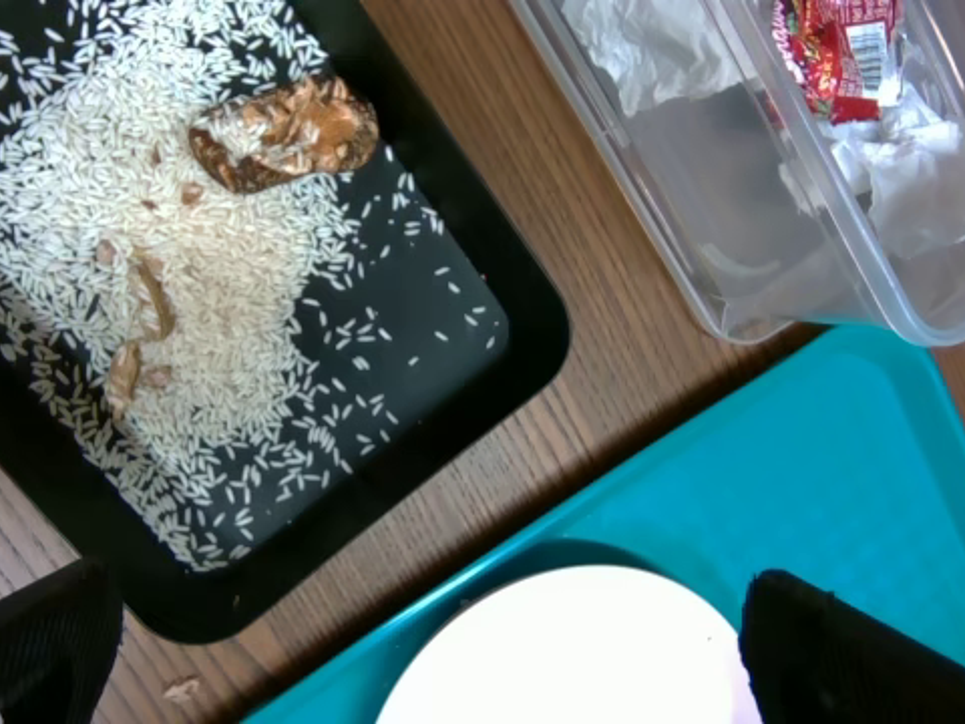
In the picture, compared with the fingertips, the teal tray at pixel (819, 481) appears higher.
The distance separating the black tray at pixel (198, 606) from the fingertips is 7.1 inches.
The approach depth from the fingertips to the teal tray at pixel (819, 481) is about 7.5 inches.
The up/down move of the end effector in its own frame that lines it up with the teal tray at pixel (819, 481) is 4.7 inches down.
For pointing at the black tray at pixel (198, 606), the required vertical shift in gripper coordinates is down.
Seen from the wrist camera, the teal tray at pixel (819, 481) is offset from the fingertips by 7.4 inches right.
